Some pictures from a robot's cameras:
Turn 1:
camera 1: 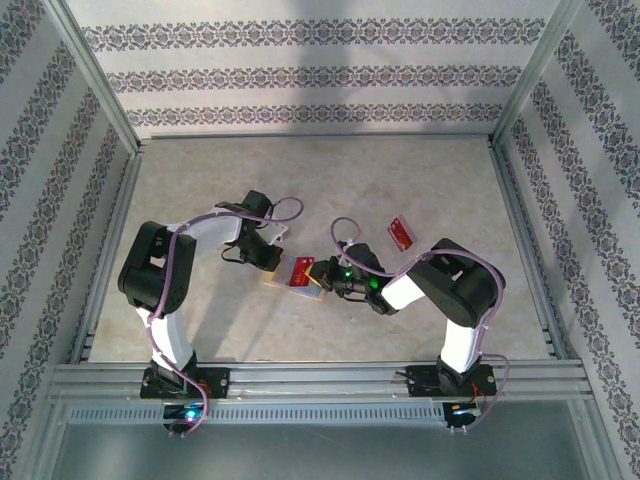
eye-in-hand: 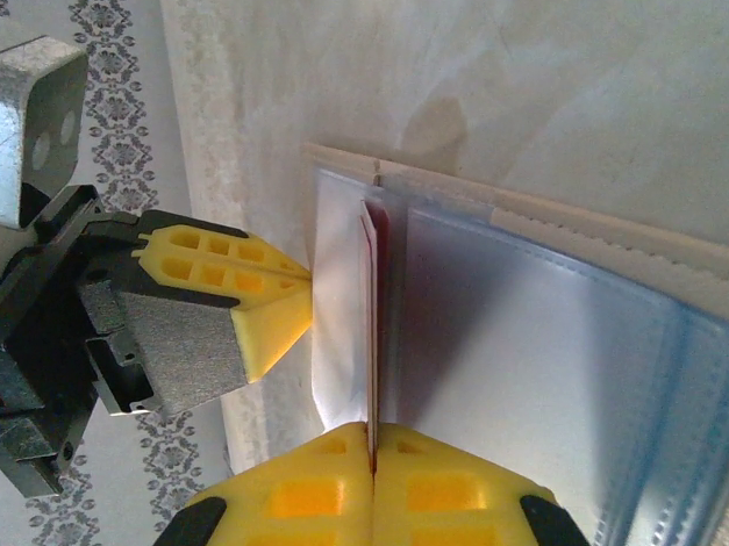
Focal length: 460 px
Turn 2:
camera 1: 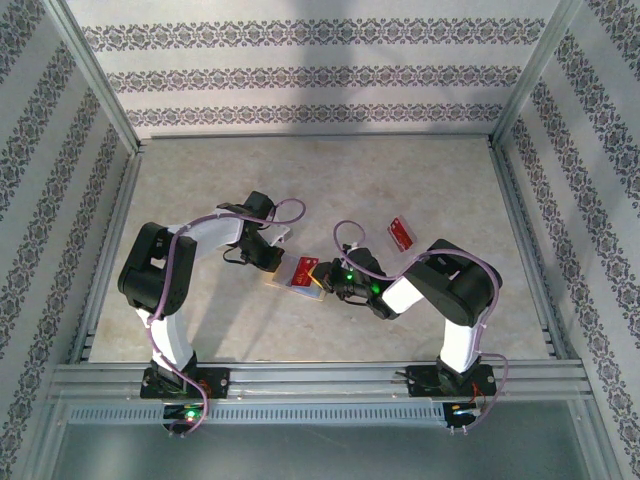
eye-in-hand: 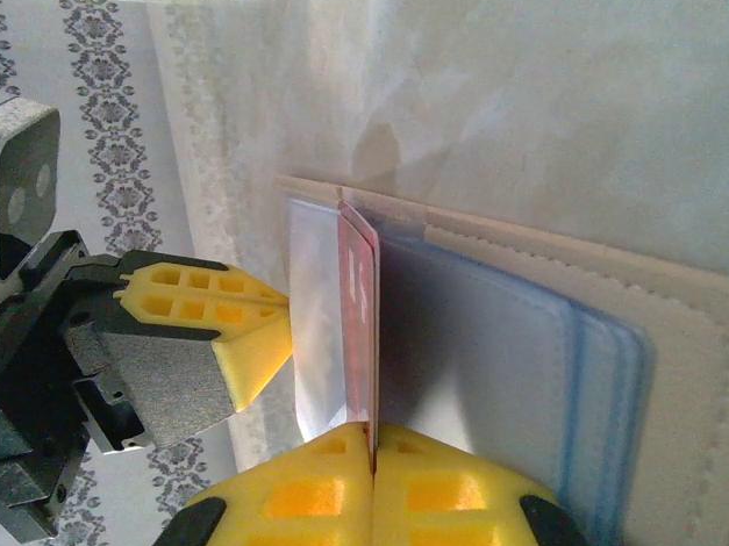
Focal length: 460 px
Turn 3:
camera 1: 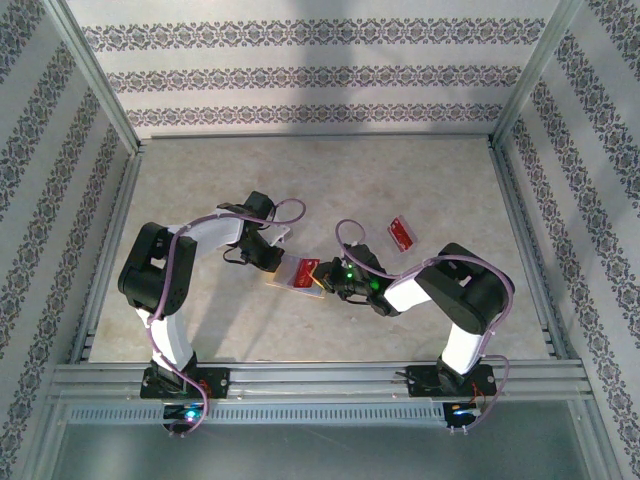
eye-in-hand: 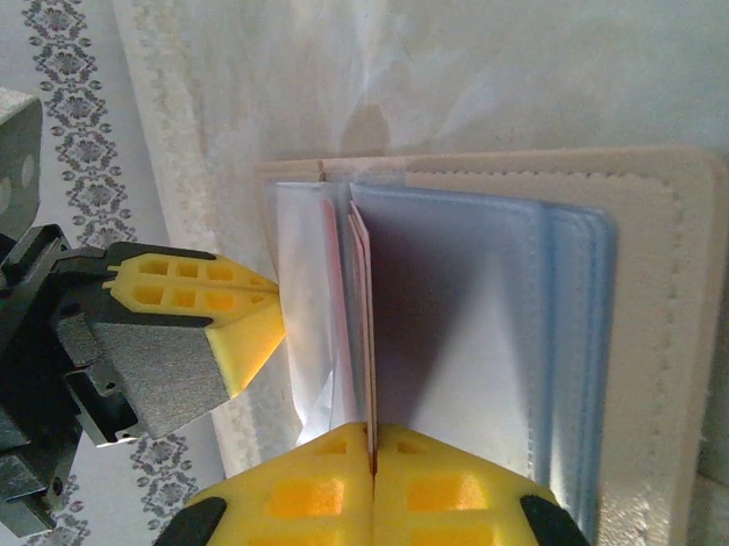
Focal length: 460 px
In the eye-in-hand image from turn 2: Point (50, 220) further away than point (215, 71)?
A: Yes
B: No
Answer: B
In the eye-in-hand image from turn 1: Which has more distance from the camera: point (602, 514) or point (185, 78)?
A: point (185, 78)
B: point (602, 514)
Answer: A
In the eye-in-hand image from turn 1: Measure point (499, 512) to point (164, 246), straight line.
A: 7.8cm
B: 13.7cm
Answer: B
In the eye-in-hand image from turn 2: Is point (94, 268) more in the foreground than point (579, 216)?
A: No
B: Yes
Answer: A
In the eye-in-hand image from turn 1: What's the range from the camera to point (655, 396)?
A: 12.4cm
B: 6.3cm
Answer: B
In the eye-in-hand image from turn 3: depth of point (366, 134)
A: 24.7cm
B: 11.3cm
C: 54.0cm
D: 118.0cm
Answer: B
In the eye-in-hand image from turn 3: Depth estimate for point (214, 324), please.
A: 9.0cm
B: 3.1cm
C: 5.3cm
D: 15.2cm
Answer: D
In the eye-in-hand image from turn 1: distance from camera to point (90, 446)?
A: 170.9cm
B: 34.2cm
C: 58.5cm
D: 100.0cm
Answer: C
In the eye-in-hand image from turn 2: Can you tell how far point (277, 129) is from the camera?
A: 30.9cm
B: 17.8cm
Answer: B
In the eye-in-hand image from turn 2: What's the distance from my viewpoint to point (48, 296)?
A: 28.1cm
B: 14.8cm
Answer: B
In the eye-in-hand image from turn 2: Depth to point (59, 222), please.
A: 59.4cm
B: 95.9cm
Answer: A
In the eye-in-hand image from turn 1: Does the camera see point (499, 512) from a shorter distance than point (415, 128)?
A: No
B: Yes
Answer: B
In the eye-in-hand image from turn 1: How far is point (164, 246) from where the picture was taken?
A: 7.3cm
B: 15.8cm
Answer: B
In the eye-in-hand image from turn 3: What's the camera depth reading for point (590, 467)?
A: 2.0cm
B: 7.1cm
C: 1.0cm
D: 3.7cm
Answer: B
